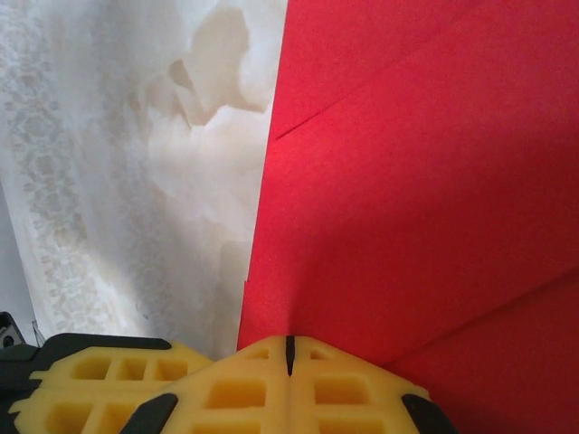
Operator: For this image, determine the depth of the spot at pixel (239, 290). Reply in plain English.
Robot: In camera coordinates, the spot at pixel (239, 290) has a depth of 0.11 meters.
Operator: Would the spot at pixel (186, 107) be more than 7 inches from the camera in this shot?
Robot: no
